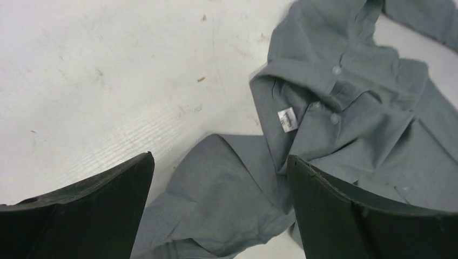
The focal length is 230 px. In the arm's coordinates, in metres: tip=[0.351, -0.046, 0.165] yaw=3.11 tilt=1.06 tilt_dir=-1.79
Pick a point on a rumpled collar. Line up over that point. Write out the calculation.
Rumpled collar: pixel (302, 81)
Going straight down, the gripper lands at: (186, 162)
Gap right in the picture ≈ 0.140 m
Gap up in the picture ≈ 0.106 m
Picture right, in the arm's axes = (cos(yaw), sin(yaw)) = (cos(3.11), sin(3.11)) = (-1.000, 0.032)
Picture up, in the arm's axes = (-sin(yaw), cos(yaw)) = (-0.032, -1.000)
Move = gap right × picture right + gap up × picture up = 0.140 × (-1.000, 0.032) + 0.106 × (-0.032, -1.000) = (-0.143, -0.102) m
Target = tip + move = (0.351, -0.046) + (-0.143, -0.102) = (0.208, -0.148) m
Distance to move = √((-0.143)² + (-0.102)²) = 0.176 m
Lined up already (within 0.02 m)? 0.176 ≥ 0.02, so no
